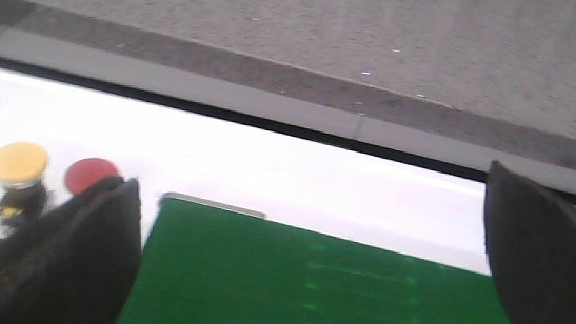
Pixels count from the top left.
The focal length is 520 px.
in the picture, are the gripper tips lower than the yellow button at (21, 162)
yes
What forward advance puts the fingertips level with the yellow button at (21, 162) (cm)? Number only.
24.4
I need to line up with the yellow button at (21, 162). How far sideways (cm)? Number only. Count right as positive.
-20.8
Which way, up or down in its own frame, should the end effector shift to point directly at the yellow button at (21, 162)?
down
